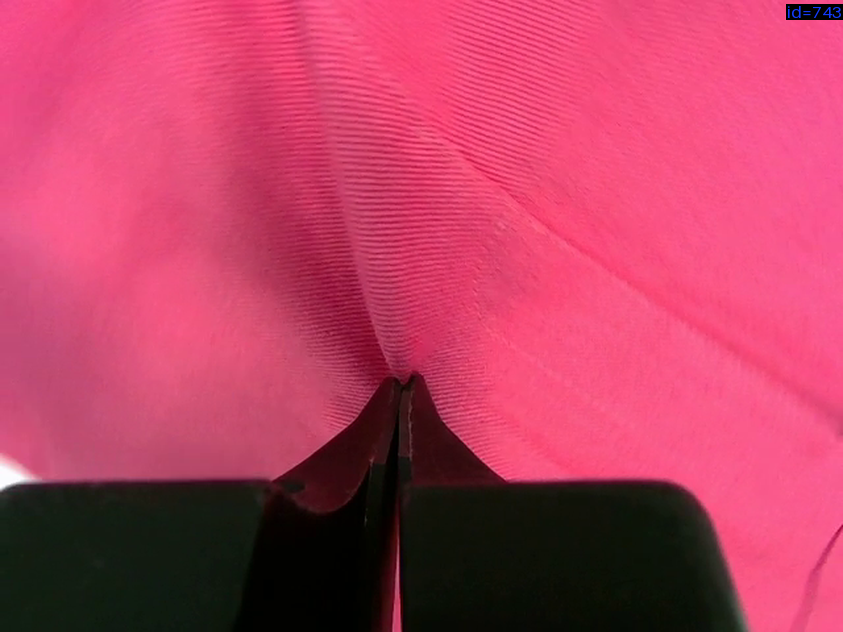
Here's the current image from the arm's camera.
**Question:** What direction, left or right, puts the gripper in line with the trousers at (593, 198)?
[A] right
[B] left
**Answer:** A

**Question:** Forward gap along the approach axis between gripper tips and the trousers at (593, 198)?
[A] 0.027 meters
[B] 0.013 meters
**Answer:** A

